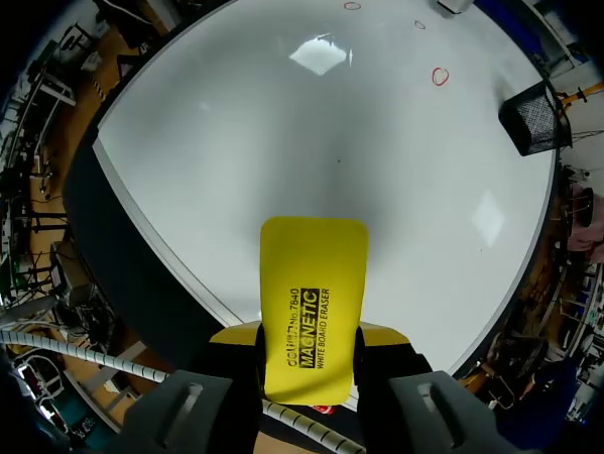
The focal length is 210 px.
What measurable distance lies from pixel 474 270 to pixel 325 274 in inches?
7.68

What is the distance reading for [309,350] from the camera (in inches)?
3.31

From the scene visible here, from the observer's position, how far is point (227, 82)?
17.1 cm

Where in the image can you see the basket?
[534, 117]

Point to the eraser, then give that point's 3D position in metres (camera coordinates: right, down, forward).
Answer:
(313, 299), at (0.004, 0.030, 0.085)

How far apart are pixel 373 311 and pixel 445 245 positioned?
93 mm

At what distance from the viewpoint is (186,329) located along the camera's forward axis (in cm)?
17.4

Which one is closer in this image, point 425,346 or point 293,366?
point 293,366

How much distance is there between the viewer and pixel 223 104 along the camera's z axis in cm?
17.1

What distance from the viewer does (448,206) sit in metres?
0.17

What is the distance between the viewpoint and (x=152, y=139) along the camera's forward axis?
173 millimetres

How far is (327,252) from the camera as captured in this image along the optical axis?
86mm

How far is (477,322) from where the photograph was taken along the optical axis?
0.17 m

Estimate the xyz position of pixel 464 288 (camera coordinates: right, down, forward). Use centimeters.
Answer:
(17.0, 6.3, 16.9)

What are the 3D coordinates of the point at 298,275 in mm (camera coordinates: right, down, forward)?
(-1, 20, 85)

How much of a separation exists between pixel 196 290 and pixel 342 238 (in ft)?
0.50

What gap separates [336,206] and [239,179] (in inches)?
3.30

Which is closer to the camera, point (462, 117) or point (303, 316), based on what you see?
point (303, 316)
